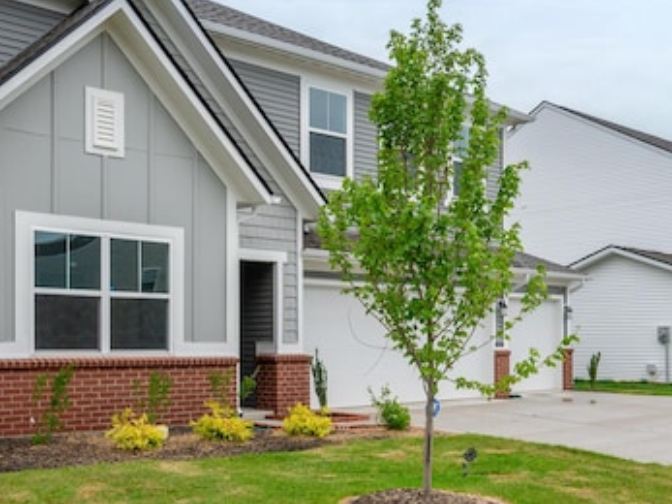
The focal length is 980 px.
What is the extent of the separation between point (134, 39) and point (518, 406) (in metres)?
10.4

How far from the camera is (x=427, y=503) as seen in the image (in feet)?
26.7

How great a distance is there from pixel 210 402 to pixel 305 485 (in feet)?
15.0

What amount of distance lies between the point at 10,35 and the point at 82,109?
76.0 inches

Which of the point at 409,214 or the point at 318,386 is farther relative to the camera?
the point at 318,386

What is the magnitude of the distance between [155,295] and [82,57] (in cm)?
329

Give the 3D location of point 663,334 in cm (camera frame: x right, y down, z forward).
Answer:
(905, 225, 2839)

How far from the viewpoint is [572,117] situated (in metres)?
32.5

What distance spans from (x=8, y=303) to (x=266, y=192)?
4.04 metres

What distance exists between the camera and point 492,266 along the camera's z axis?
26.3 ft

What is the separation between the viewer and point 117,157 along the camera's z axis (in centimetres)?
1266

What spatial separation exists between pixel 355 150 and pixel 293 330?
4319 mm

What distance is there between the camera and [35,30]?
13501 millimetres

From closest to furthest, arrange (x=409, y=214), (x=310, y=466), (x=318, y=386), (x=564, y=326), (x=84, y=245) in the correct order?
(x=409, y=214)
(x=310, y=466)
(x=84, y=245)
(x=318, y=386)
(x=564, y=326)

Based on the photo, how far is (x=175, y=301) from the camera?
13.2m

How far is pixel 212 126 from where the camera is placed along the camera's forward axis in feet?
43.2

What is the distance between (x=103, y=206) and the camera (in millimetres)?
12492

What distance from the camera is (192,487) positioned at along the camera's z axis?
876 centimetres

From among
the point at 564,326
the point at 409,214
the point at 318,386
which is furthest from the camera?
the point at 564,326

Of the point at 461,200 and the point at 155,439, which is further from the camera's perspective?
the point at 155,439

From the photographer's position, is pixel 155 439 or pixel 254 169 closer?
pixel 155 439

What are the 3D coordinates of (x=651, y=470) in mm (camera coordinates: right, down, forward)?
(3338, 2303, 10954)

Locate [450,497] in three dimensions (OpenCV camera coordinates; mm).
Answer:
(946, 2047, 8502)
